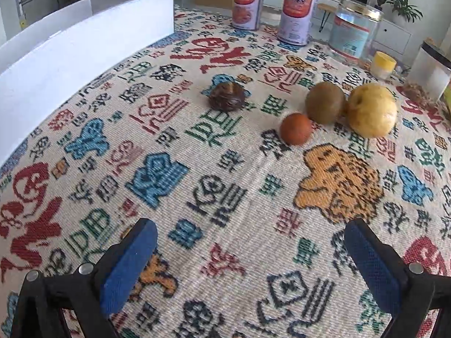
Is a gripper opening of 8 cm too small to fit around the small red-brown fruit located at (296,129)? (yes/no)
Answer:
No
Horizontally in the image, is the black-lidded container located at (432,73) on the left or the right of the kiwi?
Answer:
Right
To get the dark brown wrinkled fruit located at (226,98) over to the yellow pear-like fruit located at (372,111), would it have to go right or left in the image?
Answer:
Right
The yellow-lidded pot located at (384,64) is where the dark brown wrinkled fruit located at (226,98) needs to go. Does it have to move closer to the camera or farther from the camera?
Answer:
Farther
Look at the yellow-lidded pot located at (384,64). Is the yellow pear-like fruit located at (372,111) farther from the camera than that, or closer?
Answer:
Closer
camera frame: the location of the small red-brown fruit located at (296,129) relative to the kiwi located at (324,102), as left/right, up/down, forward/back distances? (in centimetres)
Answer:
Left by 3.7 cm / down by 3.3 cm / back by 2.1 cm
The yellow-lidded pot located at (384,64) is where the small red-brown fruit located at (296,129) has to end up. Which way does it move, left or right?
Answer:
Right
